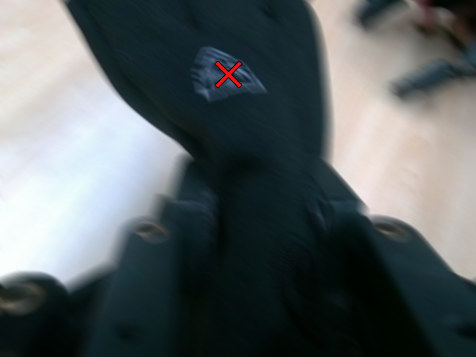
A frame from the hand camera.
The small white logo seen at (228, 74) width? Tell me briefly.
Something like 1.5 centimeters.
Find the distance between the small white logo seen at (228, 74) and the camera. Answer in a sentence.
It's roughly 9.4 centimeters from the lens.
